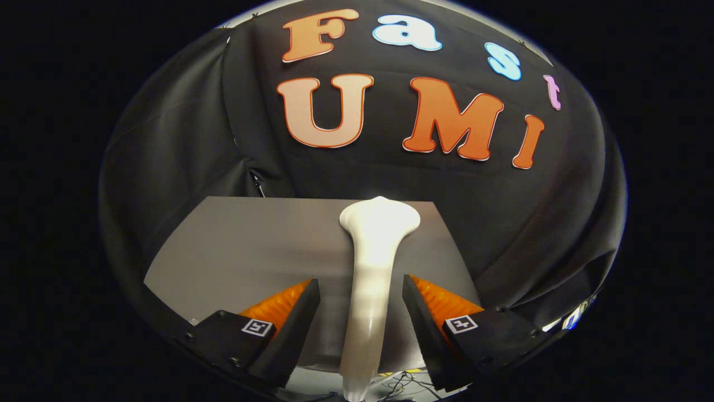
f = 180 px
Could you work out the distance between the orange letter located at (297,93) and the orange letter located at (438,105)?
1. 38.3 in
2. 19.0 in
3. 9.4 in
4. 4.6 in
2
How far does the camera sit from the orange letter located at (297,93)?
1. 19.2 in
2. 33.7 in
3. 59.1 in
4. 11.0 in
1
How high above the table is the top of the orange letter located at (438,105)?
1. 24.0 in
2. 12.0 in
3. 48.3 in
2
